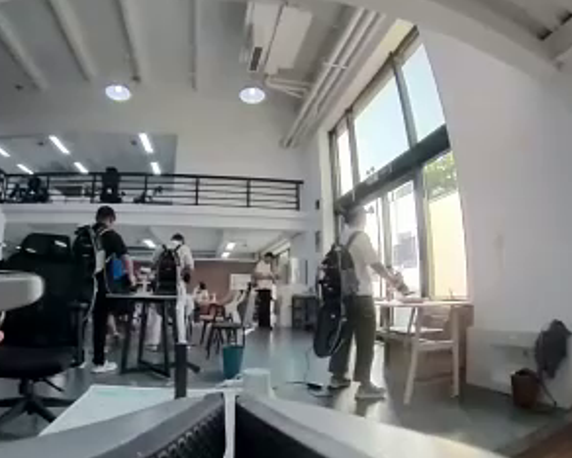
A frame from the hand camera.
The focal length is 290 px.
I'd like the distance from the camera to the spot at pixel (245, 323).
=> In camera coordinates, the spot at pixel (245, 323) has a depth of 3.34 m.
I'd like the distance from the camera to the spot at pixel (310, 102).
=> In camera coordinates, the spot at pixel (310, 102) has a depth of 6.29 m.
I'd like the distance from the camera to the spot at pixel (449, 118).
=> In camera coordinates, the spot at pixel (449, 118) has a depth of 3.15 m.
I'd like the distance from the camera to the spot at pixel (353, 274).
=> In camera coordinates, the spot at pixel (353, 274) has a depth of 2.37 m.
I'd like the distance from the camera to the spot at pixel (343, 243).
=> In camera coordinates, the spot at pixel (343, 243) has a depth of 2.49 m.
